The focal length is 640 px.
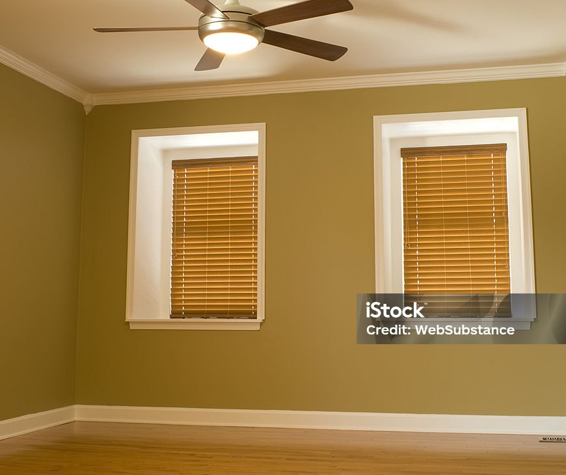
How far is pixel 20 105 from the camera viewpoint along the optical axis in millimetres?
4704

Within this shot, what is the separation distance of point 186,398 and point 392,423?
1606mm

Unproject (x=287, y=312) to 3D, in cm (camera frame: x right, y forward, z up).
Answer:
(4, 499, -58)

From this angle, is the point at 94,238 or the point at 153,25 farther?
the point at 94,238

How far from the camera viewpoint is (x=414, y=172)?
17.2 ft

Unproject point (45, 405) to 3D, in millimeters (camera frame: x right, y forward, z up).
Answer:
(-1801, 4920, -1273)

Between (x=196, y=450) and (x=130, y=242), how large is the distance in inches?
74.6

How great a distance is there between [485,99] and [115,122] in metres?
3.03

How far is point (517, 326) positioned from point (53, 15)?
378cm

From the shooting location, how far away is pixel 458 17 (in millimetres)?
3973

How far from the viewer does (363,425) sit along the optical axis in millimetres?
4765

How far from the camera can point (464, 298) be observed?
197 inches

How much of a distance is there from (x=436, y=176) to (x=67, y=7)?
9.88ft

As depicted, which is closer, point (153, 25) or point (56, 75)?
point (153, 25)

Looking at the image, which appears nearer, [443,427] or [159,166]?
[443,427]

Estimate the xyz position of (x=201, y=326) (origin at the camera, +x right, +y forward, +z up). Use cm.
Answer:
(-65, 511, -71)

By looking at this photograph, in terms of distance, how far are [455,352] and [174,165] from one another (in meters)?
2.88

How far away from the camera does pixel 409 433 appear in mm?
4633

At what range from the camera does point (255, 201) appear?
219 inches

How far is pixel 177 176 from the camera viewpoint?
227 inches

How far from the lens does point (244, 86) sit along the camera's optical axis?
5.18m
